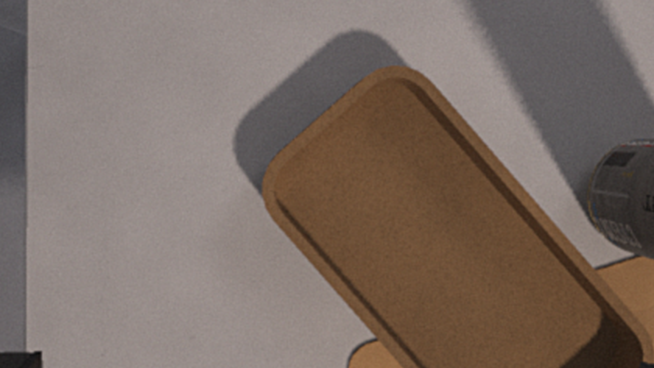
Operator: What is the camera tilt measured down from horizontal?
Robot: Around 83 degrees
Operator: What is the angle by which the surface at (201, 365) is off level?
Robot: Around 0 degrees
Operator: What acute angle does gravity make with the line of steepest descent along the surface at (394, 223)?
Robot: Around 90 degrees
